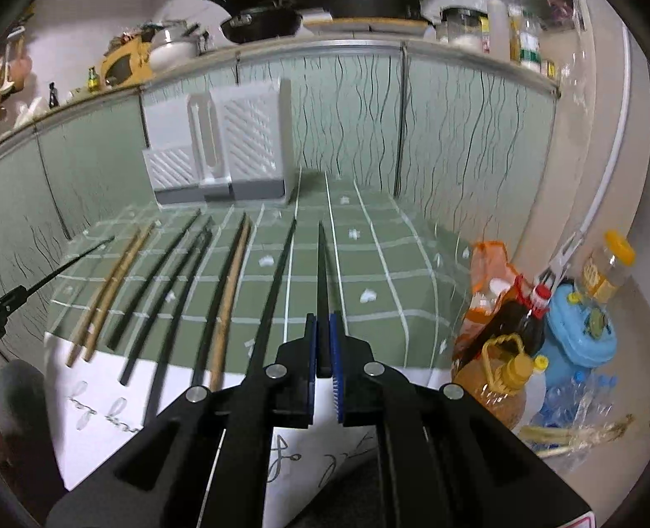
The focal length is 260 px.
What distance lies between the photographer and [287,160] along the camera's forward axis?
0.331 m

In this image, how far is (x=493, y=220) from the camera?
0.616 meters

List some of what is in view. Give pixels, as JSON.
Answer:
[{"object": "blue container", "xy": [578, 331]}]

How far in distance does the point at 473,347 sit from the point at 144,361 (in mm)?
592

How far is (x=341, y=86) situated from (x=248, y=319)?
1.921ft

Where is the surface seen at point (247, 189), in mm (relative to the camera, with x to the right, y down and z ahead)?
(-111, -107, 347)

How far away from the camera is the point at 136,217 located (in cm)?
35.6

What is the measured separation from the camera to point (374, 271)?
250 millimetres

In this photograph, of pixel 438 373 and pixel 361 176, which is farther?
pixel 361 176

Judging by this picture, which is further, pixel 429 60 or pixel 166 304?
pixel 429 60

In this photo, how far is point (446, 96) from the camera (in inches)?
17.97

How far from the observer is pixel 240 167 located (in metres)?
0.326

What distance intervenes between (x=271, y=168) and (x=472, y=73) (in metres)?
0.531

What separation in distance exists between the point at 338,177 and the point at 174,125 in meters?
0.299

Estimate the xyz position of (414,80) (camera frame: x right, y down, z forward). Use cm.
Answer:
(21.1, -42.4, 45.5)

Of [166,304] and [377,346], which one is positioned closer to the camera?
[377,346]

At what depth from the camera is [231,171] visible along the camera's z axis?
330 mm

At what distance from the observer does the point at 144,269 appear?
0.247 meters
